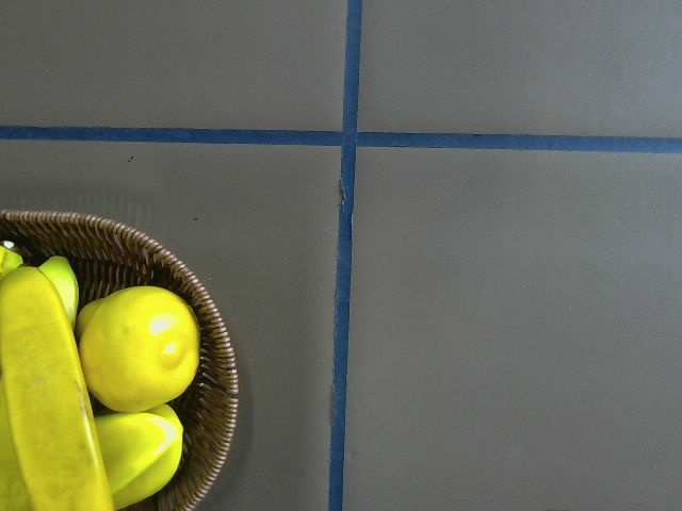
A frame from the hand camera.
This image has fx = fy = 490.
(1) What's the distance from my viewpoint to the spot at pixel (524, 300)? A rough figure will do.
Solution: 0.35 m
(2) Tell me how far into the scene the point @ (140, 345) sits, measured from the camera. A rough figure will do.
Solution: 0.29 m
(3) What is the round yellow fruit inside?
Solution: A brown woven basket.
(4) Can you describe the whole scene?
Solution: A brown woven basket holding yellow and yellow-green fruit sits at the left on a plain grey surface. Blue strips cross on the surface, one running up and down and the other running side to side.
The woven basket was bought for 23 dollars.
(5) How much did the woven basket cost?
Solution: The woven basket cost 23 dollars.
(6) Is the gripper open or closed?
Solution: The gripper isn't visible in the photo, so it can't be told.
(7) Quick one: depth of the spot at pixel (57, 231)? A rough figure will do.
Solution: 0.33 m
